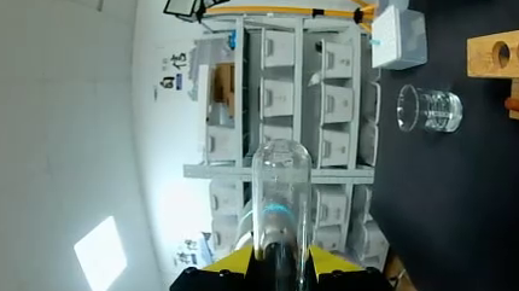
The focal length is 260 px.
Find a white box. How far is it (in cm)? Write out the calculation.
Position in the image: (275, 91)
Edges: (277, 80), (277, 116)
Span in pixels = 116 - 80 = 36 px
Actual span ≈ 25.7 cm
Depth = focal length × actual span / span in pixels = 260 × 25.7 / 36 = 185.6 cm
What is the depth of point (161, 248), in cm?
270.7
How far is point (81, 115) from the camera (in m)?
1.564
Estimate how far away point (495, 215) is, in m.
0.215
